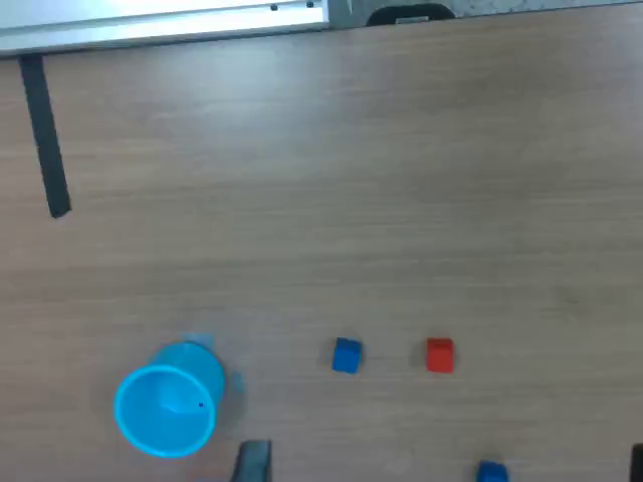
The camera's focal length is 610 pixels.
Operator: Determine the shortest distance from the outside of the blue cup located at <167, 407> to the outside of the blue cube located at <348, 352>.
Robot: 11 cm
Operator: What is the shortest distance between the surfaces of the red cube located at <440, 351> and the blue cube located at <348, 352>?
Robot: 6 cm
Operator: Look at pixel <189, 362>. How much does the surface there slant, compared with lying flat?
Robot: 83°
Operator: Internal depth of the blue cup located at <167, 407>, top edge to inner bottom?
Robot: 7 cm
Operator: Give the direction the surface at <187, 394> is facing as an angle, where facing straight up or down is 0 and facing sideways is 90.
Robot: 0°
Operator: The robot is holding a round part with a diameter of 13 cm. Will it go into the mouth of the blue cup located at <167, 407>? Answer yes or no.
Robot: No
